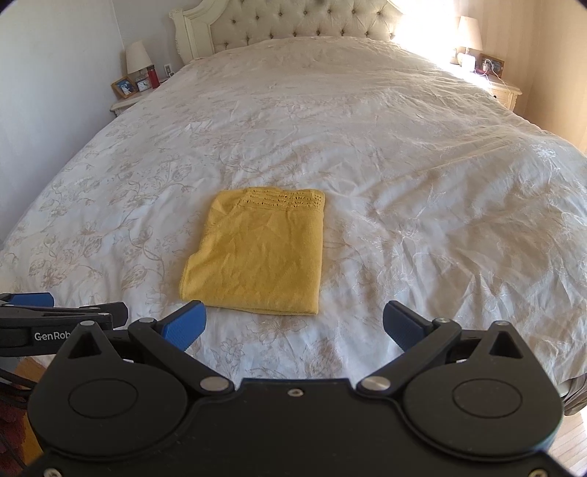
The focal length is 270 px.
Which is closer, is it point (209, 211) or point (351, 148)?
point (209, 211)

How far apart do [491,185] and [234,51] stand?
1680 mm

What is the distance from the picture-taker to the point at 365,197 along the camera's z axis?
503mm

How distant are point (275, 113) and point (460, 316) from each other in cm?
74.6

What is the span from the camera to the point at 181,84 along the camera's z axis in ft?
3.896

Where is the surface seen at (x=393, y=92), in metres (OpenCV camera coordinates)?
(0.356, -0.558, 0.864)

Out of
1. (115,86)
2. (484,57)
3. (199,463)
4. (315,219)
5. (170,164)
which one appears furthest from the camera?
(115,86)

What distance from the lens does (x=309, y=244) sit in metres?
0.406

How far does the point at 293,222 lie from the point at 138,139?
0.756 m

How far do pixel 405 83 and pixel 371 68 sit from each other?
26.5 centimetres

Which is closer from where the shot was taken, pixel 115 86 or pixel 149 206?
pixel 149 206

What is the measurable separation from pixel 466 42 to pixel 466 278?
1.905m

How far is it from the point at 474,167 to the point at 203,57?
183.3 cm

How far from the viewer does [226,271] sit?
397mm

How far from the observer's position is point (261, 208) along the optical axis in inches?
18.64

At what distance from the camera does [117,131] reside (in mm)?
873

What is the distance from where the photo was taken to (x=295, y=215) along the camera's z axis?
1.467 ft

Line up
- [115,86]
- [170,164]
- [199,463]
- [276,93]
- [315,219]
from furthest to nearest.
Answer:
[115,86]
[276,93]
[170,164]
[315,219]
[199,463]

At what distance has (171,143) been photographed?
733mm

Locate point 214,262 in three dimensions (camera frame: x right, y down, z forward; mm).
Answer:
(-128, 32, 405)

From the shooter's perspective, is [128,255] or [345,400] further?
[128,255]

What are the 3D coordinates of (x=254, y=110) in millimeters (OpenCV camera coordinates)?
(-144, -434, 824)

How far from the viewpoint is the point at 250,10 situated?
50.96 inches
